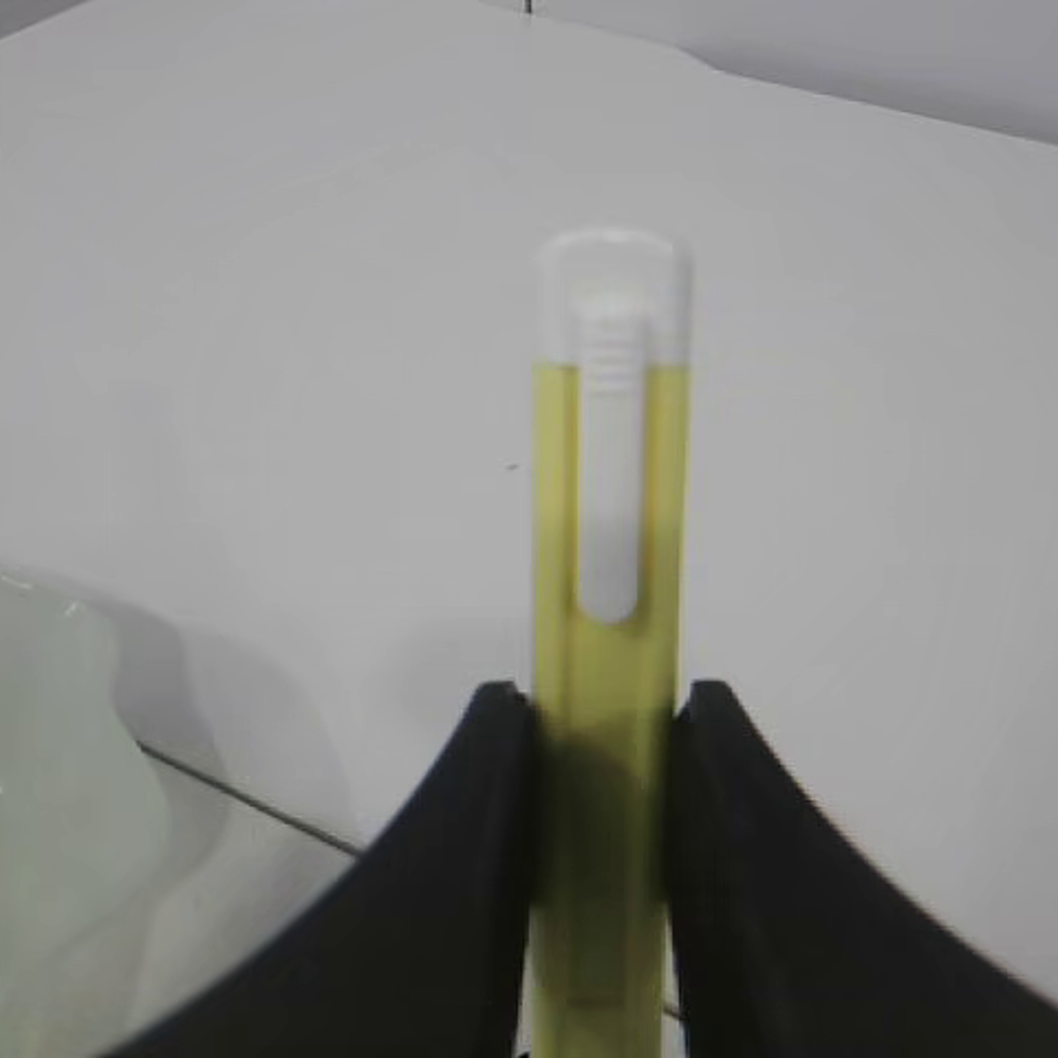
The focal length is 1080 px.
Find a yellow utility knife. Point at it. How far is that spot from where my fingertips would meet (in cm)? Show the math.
Where the fingertips would meet: at (596, 714), depth ≈ 12.1 cm
Yellow utility knife: at (613, 369), depth ≈ 9.8 cm
Ahead = object depth - fingertip depth = 9.8 - 12.1 = -2.3 cm
Right of the fingertips ≈ 0.2 cm
Down from the fingertips ≈ -3.6 cm
Total distance = √(ahead² + right² + down²) = √((-2.3)² + 0.2² + (-3.6)²) = 4.3 cm
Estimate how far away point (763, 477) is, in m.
0.452
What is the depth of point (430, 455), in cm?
45.4
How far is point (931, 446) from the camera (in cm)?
46.9
